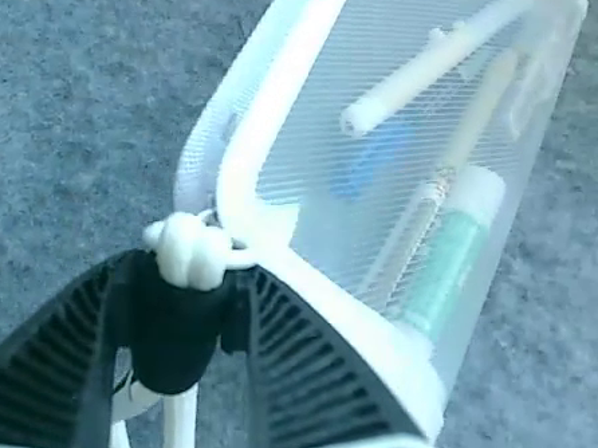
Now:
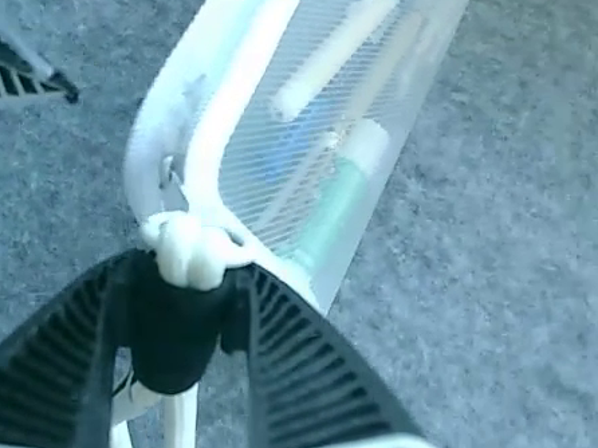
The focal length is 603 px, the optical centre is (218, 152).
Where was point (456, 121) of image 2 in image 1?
[564, 192]
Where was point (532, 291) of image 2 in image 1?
out of view
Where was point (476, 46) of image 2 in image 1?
[579, 106]
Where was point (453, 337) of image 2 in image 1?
out of view
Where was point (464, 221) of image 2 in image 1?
[582, 309]
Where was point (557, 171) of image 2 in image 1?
out of view
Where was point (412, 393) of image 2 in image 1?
out of view
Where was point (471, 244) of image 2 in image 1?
[592, 336]
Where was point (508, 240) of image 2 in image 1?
out of view
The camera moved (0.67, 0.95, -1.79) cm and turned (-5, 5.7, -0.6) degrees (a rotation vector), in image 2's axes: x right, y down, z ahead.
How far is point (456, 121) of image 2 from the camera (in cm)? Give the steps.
Same point in image 1: (564, 192)
Lens distortion: small
With the camera's turn undone = (564, 192) rotated by (5, -5.7, 0.6) degrees = (488, 142)
Parallax in x = 488 - 456 = 32 px
Pixels from centre = 488 - 218 = 270 px
Depth = (focal length × move right - pixels from centre × move ahead) / parallax = (603 × 0.67 - 270 × (-1.79)) / 32 = (404.01 - (-483.3)) / 32 = 887.31 / 32 = 27.7 cm
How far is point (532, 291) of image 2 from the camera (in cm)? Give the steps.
Same point in image 1: out of view, so can't triangulate
Depth ≈ 25.9 cm
